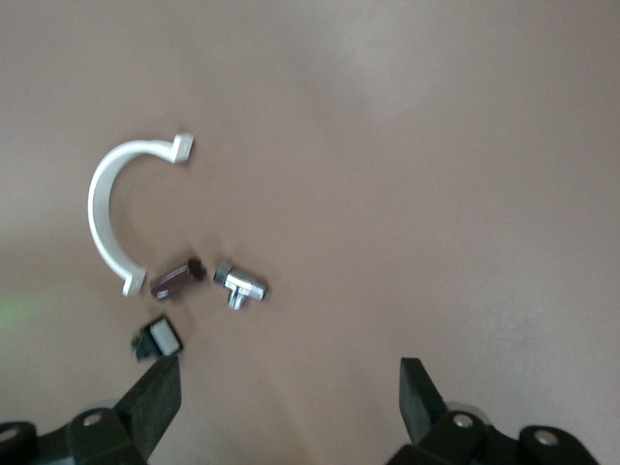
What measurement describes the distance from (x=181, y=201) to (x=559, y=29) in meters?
0.391

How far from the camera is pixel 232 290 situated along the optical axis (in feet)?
1.344

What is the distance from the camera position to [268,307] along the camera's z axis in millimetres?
419

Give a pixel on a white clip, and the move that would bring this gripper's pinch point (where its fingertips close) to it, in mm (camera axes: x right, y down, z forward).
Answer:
[107, 208], offset (-237, -96, 283)

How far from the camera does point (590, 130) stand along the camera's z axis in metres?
0.312

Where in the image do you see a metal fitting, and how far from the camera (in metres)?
(240, 287), 0.406 metres

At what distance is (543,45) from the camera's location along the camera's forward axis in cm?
30.9

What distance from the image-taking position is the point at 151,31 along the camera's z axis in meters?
0.393

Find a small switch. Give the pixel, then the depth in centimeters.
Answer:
[159,339], 43.5 centimeters

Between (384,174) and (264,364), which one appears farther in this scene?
(264,364)

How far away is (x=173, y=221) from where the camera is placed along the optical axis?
429 millimetres

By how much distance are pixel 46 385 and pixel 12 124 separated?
359 mm

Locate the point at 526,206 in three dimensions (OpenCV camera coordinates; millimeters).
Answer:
(192, -27, 335)

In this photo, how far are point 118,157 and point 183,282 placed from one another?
0.156m

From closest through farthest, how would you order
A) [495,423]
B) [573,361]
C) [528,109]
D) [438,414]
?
[438,414] < [528,109] < [573,361] < [495,423]

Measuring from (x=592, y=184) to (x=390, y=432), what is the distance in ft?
1.037

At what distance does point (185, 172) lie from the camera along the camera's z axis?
0.414 metres

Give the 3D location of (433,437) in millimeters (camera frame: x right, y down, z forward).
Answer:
(32, 53, 98)

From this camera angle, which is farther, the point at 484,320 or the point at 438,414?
the point at 484,320

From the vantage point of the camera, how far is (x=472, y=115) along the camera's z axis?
0.332 metres
